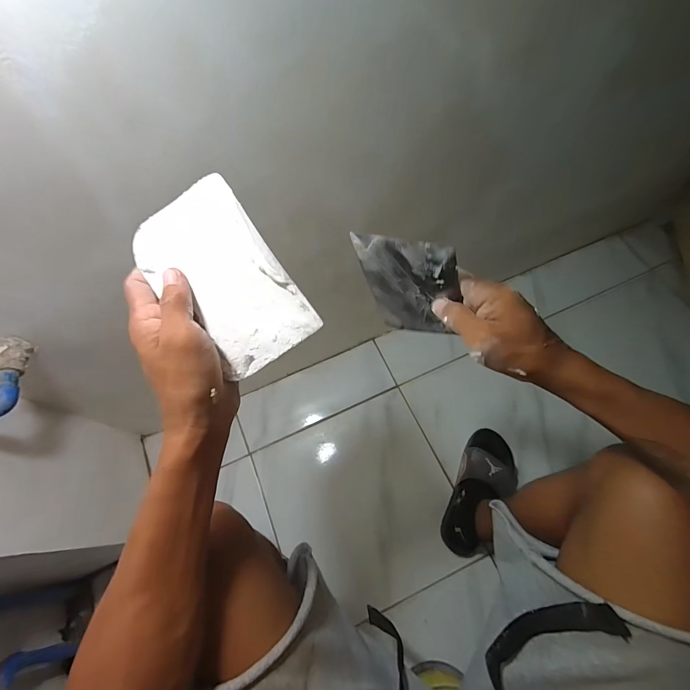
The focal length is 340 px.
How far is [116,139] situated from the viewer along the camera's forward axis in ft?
1.068

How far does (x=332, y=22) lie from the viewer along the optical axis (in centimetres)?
36.3

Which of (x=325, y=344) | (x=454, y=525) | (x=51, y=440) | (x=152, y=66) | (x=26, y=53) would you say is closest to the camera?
(x=26, y=53)

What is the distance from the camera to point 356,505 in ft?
2.489

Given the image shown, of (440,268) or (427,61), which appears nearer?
(440,268)

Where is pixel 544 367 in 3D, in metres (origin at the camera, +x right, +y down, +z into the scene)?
(0.161, 0.018, 0.275)

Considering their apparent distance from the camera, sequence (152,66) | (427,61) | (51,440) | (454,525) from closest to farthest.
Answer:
(152,66) → (427,61) → (51,440) → (454,525)

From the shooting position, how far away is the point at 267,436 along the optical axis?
2.733ft

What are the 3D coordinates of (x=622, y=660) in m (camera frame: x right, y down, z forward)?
(0.238, 0.270, 0.291)

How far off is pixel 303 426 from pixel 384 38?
2.409 feet

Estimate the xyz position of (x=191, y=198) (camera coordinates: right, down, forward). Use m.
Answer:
(-0.121, -0.115, 0.268)

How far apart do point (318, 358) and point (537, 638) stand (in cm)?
64.0

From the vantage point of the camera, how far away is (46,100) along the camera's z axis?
0.935 feet

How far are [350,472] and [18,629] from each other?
0.613 metres

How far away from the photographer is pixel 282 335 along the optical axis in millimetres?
273

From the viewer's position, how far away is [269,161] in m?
0.437

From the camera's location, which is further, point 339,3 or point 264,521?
point 264,521

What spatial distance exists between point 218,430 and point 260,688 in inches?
8.79

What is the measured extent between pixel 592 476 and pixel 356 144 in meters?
0.492

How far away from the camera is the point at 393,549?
707 millimetres

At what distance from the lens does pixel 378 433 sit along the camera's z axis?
81.7cm

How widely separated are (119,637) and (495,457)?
700mm
